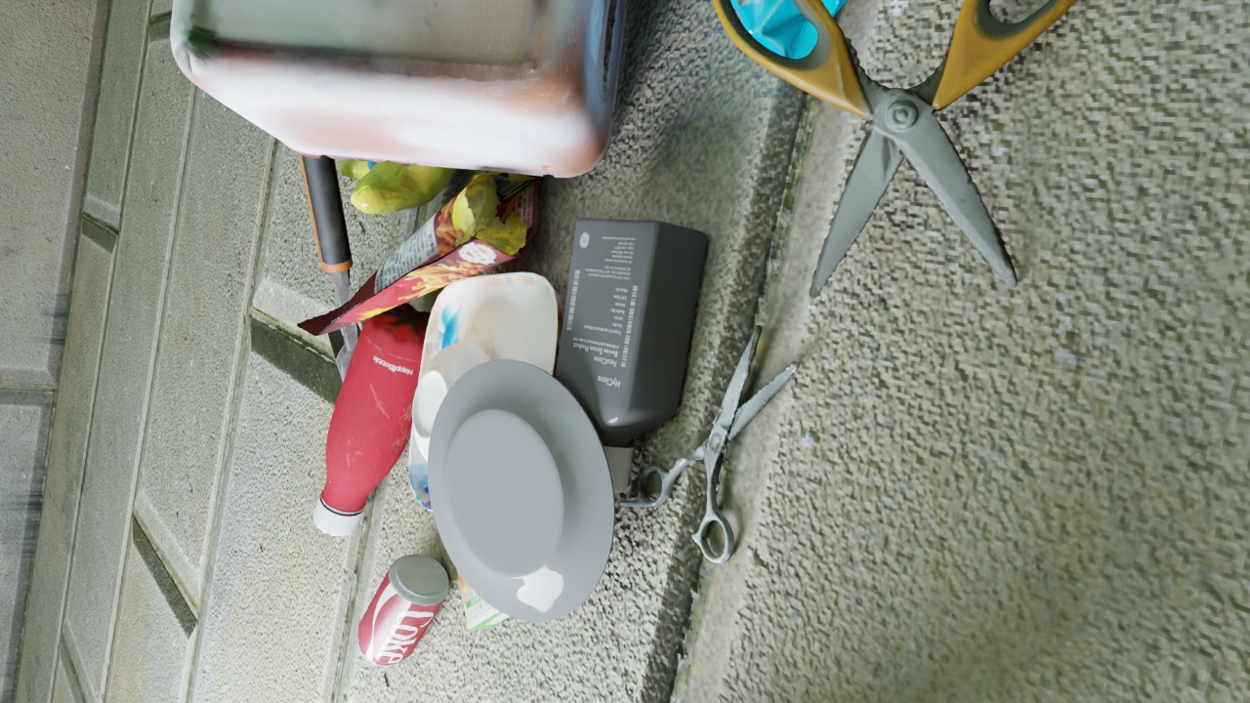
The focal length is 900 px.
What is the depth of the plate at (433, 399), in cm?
68.0
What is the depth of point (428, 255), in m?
0.69
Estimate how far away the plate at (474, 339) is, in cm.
68.1
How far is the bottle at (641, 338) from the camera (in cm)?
58.3
